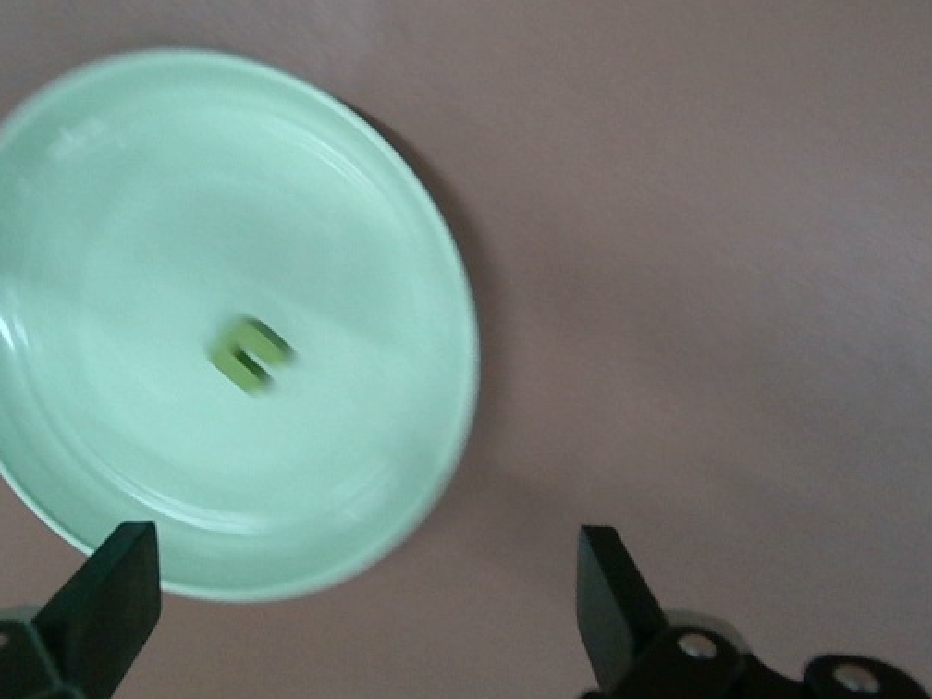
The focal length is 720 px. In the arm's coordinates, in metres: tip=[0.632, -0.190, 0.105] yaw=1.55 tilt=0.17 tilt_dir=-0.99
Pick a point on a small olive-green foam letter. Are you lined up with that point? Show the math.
Small olive-green foam letter: at (248, 352)
Where the gripper would land: (420, 422)
Gap right in the picture: about -0.065 m
Gap up in the picture: about 0.022 m
Picture right, in the arm's axes = (cos(yaw), sin(yaw)) = (cos(1.55), sin(1.55)) = (0.021, 1.000)
Picture up, in the arm's axes = (-sin(yaw), cos(yaw)) = (-1.000, 0.021)
Move = gap right * picture right + gap up * picture up = -0.065 * (0.021, 1.000) + 0.022 * (-1.000, 0.021) = (-0.023, -0.065) m
Goal = tip + move = (0.632, -0.190) + (-0.023, -0.065) = (0.609, -0.255) m
Length of the move = sqrt((-0.023)^2 + (-0.065)^2) = 0.069 m
Lined up (within 0.02 m)? 0.069 >= 0.02, so no
